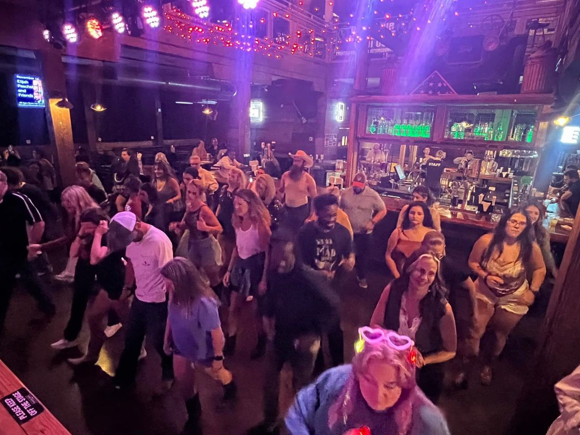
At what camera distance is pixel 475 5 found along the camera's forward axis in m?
7.86

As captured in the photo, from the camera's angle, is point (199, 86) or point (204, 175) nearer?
point (204, 175)

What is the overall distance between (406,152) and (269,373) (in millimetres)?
5984

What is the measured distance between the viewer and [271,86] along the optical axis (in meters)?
9.95

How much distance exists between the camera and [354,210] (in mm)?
3942

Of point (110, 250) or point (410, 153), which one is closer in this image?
point (110, 250)

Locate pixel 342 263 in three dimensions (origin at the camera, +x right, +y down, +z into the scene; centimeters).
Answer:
(44, 40, 304)

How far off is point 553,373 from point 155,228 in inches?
106

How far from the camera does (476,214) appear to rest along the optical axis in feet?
13.9

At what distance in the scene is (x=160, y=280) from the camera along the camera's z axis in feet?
8.79

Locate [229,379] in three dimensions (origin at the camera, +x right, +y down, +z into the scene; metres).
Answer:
(-0.47, 1.25, 2.77)

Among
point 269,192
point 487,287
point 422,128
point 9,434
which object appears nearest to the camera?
point 9,434

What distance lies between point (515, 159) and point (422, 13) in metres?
2.36

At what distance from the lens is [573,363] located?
6.06 ft

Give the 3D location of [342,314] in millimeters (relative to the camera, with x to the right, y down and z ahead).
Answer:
(529, 992, 3652)

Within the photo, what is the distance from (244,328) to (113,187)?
9.01 feet

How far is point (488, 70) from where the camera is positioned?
16.6 feet

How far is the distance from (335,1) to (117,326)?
27.9 ft

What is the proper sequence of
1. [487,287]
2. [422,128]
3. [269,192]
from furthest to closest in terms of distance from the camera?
1. [422,128]
2. [269,192]
3. [487,287]

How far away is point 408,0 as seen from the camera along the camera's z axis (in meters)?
4.05

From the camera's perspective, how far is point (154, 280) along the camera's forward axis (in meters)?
2.67

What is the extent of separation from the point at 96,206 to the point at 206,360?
170 cm
